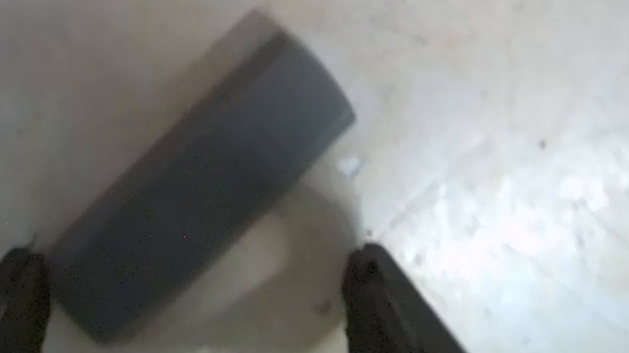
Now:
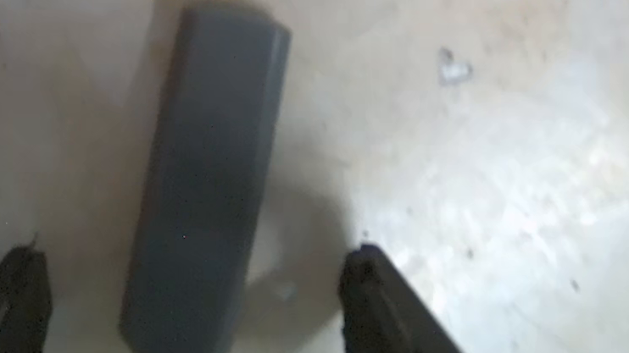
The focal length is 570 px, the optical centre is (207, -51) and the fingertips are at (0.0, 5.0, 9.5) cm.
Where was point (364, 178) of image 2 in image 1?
[440, 55]
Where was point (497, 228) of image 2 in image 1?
[572, 120]
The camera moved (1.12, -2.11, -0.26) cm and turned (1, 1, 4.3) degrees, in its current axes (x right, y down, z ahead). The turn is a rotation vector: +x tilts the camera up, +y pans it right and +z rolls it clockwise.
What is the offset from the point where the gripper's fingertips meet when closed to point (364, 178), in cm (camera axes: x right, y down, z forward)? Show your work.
In image 1: (440, 55)
Lens distortion: small
With the camera's turn undone = (440, 55) rotated by (-1, -1, -4.3) degrees = (437, 47)
Disparity in y = 47 - 178 = -131 px
Pixels from centre = 47 - (-51) = 98 px
Depth = (focal length * move down - pixels from centre * move ahead) / disparity = (570 * (-2.11) - 98 * (-0.26)) / (-131) = (-1202.7 - (-25.48)) / (-131) = -1177.22 / (-131) = 9.0 cm
Right of the camera ≈ 2.5 cm
Down from the camera ≈ 3.4 cm
Offset = (right, down, depth) - fingertips = (2.5, 3.4, 9.0) - (0.0, 5.0, 9.5) = (2.5, -1.6, -0.5) cm
Would closing now pinch that exact spot? maybe
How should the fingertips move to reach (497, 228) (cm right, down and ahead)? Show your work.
In image 1: (572, 120)
Lens distortion: small
With the camera's turn undone = (572, 120) rotated by (-1, -1, -4.3) degrees = (572, 102)
Disparity in y = 102 - 228 = -126 px
Pixels from centre = 102 - (-51) = 153 px
Depth = (focal length * move down - pixels from centre * move ahead) / disparity = (570 * (-2.11) - 153 * (-0.26)) / (-126) = (-1202.7 - (-39.78)) / (-126) = -1162.92 / (-126) = 9.2 cm
Right of the camera ≈ 4.7 cm
Down from the camera ≈ 4.2 cm
Offset = (right, down, depth) - fingertips = (4.7, 4.2, 9.2) - (0.0, 5.0, 9.5) = (4.7, -0.8, -0.3) cm
Would closing now pinch that exact spot? maybe
